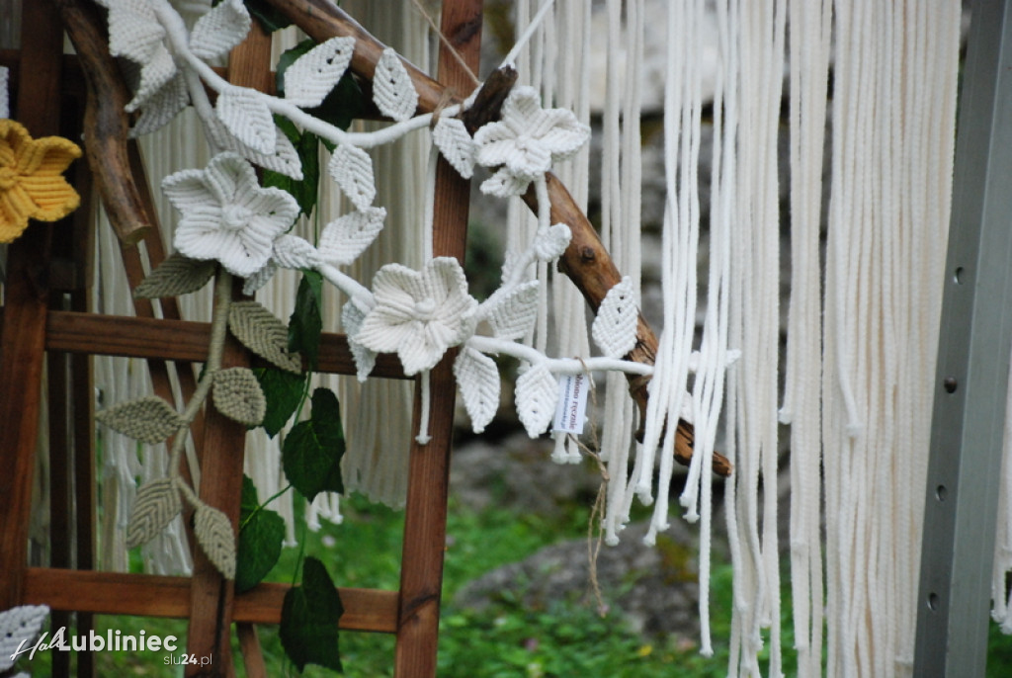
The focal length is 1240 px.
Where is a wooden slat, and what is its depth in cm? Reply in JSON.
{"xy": [179, 595], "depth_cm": 94.8}
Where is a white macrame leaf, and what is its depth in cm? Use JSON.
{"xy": [263, 160], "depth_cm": 92.7}
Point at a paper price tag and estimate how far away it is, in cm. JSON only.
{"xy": [571, 403], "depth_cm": 94.1}
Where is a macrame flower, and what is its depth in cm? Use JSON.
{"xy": [228, 213], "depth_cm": 91.2}
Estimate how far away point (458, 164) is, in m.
0.928
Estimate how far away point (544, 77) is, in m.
1.063
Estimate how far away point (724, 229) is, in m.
1.009
